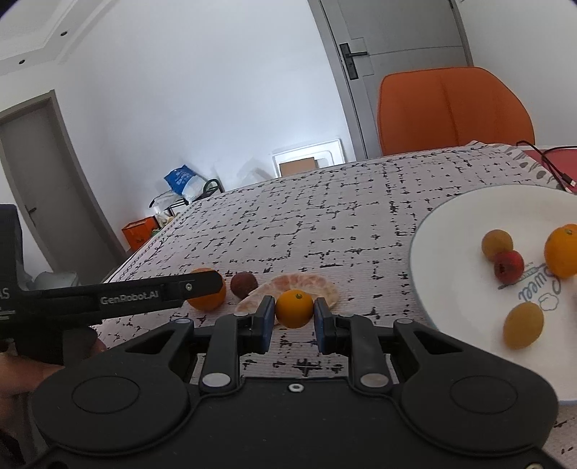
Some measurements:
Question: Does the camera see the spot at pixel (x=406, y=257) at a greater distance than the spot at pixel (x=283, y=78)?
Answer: no

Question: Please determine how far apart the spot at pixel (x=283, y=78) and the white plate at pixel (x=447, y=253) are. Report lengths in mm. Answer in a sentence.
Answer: I'd say 1632 millimeters.

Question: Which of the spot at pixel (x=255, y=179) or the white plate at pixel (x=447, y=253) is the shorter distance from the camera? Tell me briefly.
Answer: Looks like the white plate at pixel (x=447, y=253).

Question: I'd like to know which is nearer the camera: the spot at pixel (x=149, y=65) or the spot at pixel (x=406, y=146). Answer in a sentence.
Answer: That would be the spot at pixel (x=406, y=146).

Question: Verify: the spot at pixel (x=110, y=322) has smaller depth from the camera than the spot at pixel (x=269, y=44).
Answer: yes

